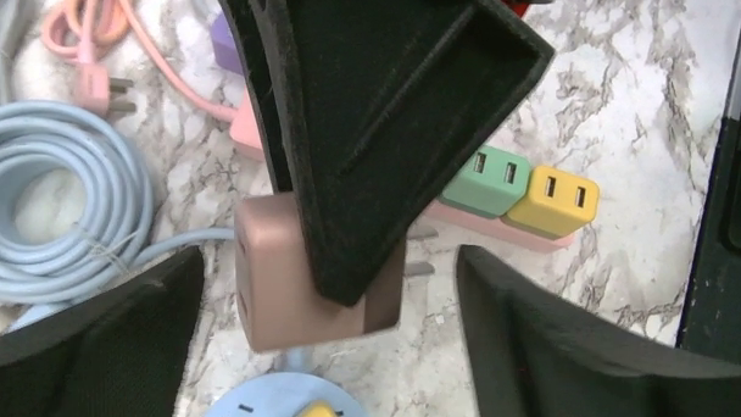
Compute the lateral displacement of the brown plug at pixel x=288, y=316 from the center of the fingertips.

Left: 1.1 cm.

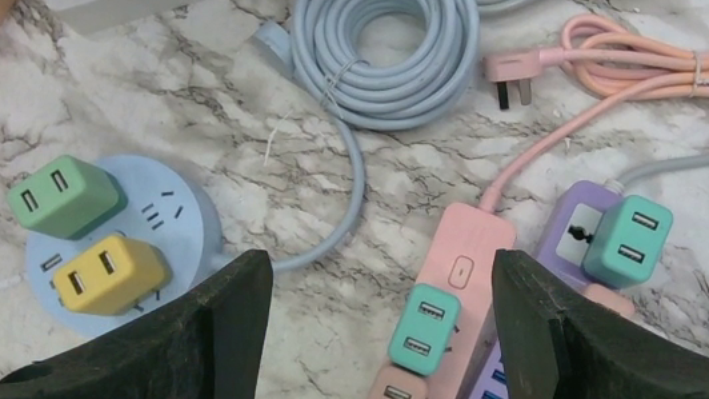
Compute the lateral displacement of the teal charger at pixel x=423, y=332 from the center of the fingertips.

Right: 1.4 cm.

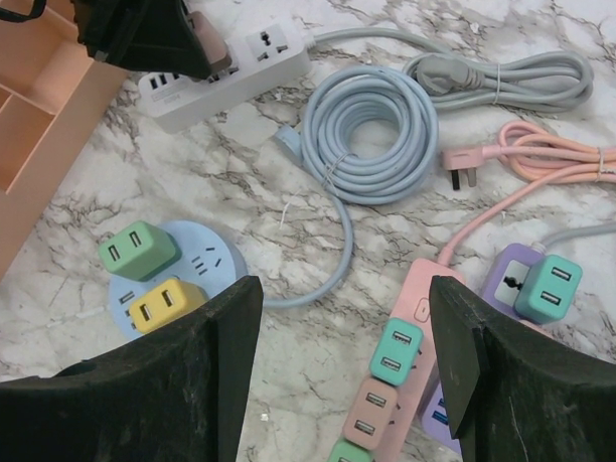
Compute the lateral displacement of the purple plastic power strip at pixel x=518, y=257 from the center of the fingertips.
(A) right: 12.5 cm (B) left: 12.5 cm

A

